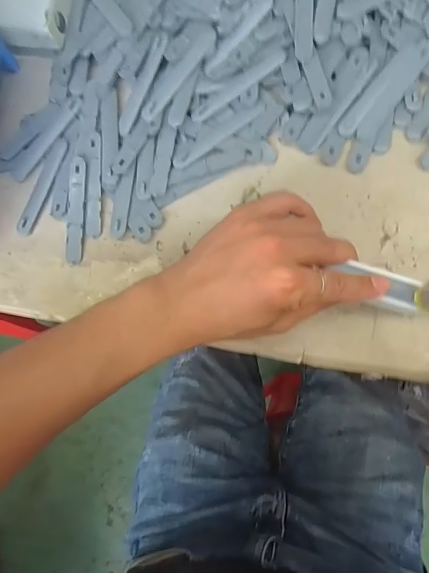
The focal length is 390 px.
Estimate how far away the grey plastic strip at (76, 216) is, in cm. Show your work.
Edge pixels: (77, 155), (73, 263)
Physical size ≈ 9.8 cm
Apparent size = √((77 − 73)² + (263 − 155)²) = 108 px
Distance from the camera = focal length × physical size ÷ apparent size = 390 × 9.8 ÷ 108 = 35.4 cm
